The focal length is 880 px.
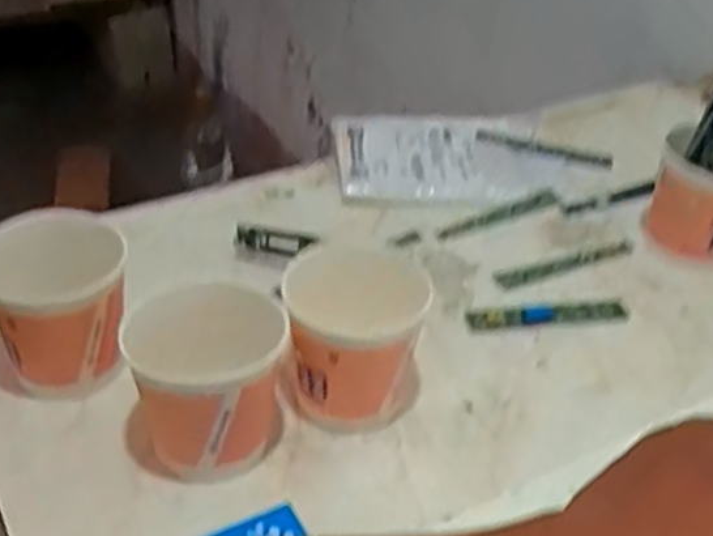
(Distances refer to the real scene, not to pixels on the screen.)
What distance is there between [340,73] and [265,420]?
4.029ft

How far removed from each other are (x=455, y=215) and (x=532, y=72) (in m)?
0.507

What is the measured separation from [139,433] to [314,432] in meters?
0.083

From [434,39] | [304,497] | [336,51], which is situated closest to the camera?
[304,497]

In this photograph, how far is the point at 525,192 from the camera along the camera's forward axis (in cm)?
60.5

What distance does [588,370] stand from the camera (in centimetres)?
47.1

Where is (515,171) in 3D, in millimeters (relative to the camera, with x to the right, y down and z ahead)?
(111, -67, 619)

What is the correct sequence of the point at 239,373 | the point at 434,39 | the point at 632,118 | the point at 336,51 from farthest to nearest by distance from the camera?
the point at 336,51 > the point at 434,39 > the point at 632,118 > the point at 239,373

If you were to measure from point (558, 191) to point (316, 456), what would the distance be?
0.940 feet

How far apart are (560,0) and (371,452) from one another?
712mm

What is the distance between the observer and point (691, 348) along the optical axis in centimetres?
48.6

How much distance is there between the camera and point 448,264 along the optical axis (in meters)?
0.535

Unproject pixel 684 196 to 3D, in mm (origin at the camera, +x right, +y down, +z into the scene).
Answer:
(192, -42, 518)

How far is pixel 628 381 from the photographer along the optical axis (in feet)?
1.526

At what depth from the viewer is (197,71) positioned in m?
1.892

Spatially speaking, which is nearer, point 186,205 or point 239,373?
point 239,373

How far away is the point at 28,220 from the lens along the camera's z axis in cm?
42.6

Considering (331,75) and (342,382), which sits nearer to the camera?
(342,382)

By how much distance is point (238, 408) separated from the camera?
1.248ft

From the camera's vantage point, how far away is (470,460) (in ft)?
1.365

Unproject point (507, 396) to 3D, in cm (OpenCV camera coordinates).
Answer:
(7.7, 6.6, 45.2)

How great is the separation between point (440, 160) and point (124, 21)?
1.604m

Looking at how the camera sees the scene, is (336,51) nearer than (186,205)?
No
